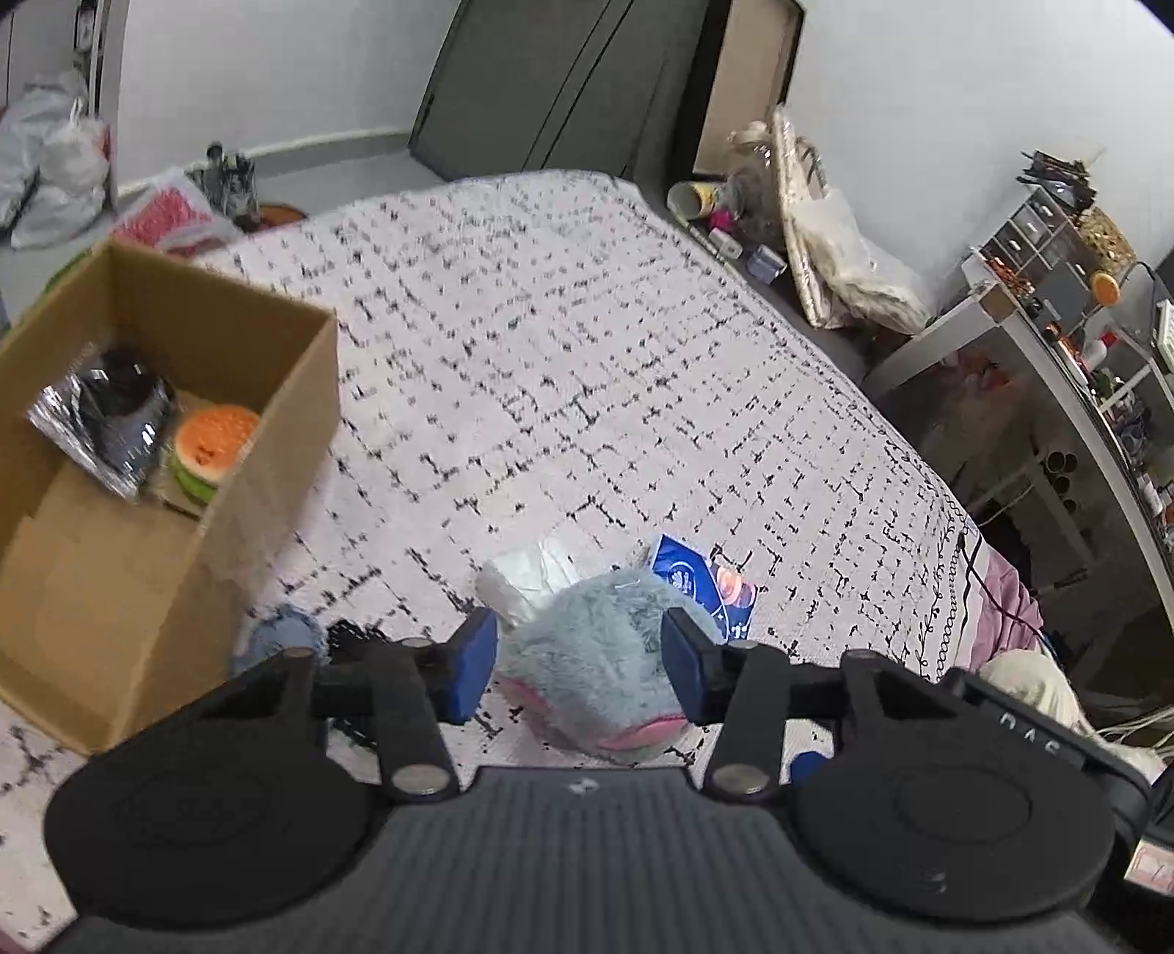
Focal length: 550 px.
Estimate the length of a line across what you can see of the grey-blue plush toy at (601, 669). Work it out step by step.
Physical size ≈ 8.3 cm
Endpoints: (559, 735), (661, 579)
Apparent size = √((661 − 559)² + (735 − 579)²) = 186 px
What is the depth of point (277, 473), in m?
0.197
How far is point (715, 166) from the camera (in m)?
0.743
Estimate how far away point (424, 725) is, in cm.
7.1
